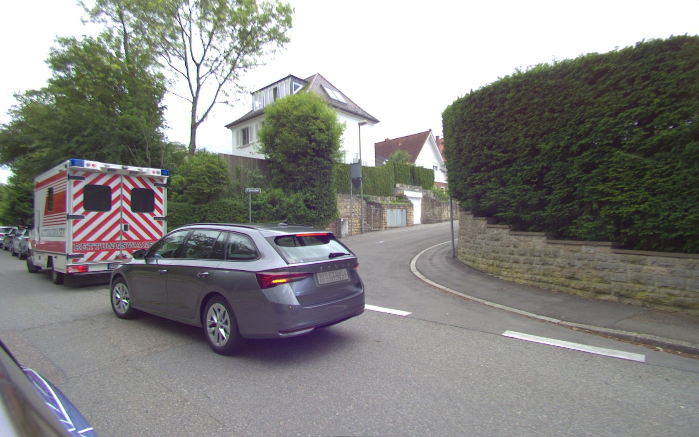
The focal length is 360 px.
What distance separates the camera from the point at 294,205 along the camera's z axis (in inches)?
721

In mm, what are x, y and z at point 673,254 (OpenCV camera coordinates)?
(4871, 530, 5374)

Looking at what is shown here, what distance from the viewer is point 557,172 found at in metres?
7.44

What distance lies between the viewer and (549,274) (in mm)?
7047

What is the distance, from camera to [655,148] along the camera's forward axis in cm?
554

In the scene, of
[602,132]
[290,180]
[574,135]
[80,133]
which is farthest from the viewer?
[80,133]

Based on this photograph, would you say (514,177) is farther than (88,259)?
No

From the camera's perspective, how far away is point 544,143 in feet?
22.9

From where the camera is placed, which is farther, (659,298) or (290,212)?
(290,212)

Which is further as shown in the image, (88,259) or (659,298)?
(88,259)

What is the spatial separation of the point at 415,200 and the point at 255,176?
1599 centimetres

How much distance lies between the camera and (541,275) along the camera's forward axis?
7.28 m

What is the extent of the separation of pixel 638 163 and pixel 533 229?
2801mm

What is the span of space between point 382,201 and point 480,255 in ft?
54.5

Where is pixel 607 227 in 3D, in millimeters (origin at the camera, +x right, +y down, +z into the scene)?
(4521, 176, 6228)

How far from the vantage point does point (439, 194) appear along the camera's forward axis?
31316mm

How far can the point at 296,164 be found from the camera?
1954cm

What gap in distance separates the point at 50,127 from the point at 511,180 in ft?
80.1

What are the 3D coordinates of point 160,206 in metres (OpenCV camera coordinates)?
(-4.83, -0.28, 9.56)

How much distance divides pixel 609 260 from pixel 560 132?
2.36 m

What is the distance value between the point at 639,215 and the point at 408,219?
67.0 ft

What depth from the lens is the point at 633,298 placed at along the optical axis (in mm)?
5784

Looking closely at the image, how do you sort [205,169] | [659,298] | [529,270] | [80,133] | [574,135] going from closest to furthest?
[659,298]
[574,135]
[529,270]
[205,169]
[80,133]
